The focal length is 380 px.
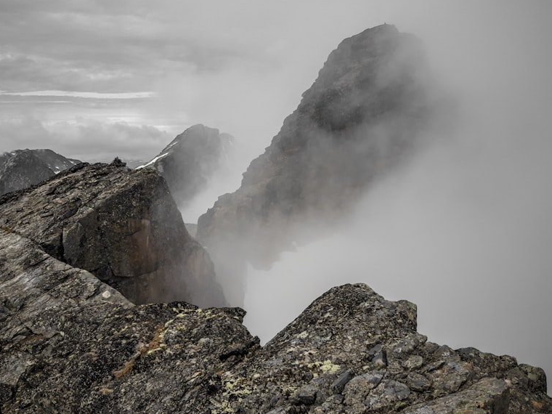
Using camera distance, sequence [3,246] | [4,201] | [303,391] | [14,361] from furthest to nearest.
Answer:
[4,201], [3,246], [14,361], [303,391]

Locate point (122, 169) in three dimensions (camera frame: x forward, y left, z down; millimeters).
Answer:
(34868, 14501, -3499)

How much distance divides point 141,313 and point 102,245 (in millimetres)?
12218

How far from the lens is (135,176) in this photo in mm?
32643

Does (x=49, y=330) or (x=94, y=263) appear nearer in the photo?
(x=49, y=330)

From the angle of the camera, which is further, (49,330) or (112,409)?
(49,330)

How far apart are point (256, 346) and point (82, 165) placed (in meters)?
27.8

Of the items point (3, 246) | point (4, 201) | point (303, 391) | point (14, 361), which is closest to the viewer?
point (303, 391)

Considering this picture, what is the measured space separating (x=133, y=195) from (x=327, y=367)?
22899 mm

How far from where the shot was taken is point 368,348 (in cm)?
1523

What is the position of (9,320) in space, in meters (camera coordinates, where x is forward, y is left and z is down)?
(19.15, 14.10, 6.01)

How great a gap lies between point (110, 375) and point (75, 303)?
5958mm

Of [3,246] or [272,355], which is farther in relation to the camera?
[3,246]

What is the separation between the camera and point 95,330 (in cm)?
1799

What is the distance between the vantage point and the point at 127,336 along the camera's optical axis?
17295 millimetres

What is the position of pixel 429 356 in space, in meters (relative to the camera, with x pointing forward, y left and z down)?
(14.66, -5.67, 5.59)

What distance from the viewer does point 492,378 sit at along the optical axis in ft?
42.3

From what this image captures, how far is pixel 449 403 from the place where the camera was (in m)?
11.6

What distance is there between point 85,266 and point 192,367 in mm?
15826

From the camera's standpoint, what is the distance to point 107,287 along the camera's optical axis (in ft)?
69.6

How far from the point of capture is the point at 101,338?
17312 mm

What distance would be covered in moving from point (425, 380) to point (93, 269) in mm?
23600

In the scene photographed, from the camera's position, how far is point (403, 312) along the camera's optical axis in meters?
17.7
